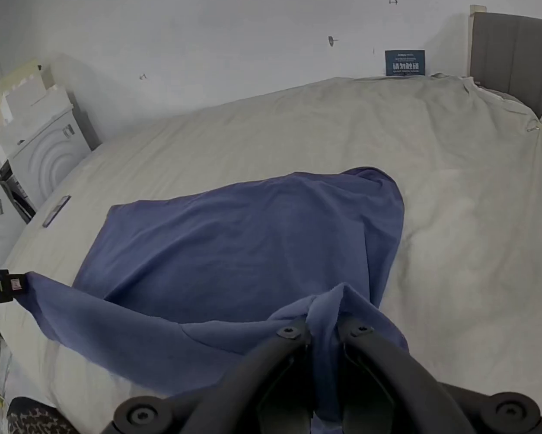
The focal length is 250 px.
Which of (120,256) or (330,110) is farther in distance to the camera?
(330,110)

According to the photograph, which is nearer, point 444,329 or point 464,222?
point 444,329

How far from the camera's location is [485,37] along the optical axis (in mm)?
456

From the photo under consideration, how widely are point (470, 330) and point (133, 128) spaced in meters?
1.67

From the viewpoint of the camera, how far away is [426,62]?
0.76 meters

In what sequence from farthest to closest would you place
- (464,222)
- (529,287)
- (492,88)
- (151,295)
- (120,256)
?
1. (492,88)
2. (120,256)
3. (151,295)
4. (464,222)
5. (529,287)

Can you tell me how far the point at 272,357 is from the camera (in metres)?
0.07

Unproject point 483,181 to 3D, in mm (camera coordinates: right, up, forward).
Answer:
(334, 57, 287)

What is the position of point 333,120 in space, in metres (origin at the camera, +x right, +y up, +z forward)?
(0.149, 0.241, 0.568)

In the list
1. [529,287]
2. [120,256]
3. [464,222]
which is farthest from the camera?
[120,256]

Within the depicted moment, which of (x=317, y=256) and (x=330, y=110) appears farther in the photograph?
(x=330, y=110)

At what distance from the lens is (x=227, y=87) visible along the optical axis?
1.07m

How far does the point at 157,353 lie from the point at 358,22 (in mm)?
1153

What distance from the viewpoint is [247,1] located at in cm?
77.8

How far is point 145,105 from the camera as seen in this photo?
1228mm

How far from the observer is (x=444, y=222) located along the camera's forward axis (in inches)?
10.77

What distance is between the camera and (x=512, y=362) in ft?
0.43

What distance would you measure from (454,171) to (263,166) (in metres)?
0.36

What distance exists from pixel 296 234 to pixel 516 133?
0.53m

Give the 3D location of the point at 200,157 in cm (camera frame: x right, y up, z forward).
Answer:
(-19.0, 15.2, 62.7)

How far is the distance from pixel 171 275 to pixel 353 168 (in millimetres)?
339

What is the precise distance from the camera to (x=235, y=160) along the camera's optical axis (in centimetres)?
55.6

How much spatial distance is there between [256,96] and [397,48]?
2.209 ft
